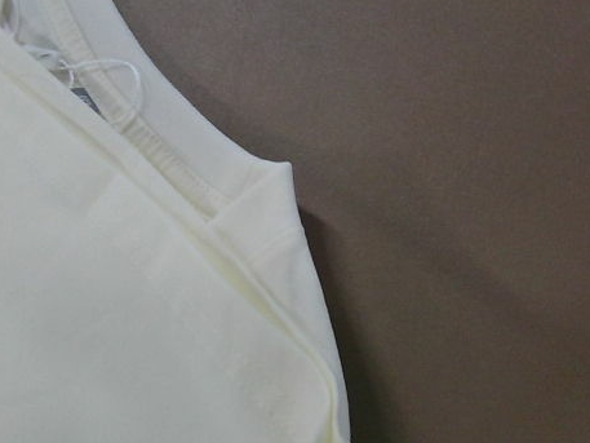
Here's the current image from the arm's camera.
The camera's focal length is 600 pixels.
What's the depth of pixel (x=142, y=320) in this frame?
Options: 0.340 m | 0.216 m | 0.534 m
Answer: 0.216 m
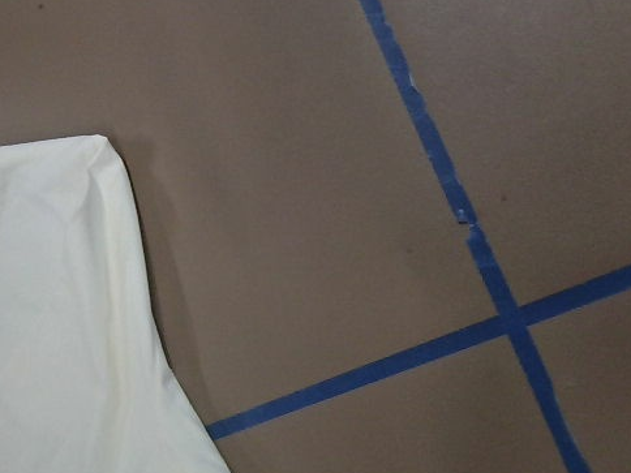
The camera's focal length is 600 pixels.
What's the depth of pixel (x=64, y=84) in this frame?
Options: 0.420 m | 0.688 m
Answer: 0.420 m
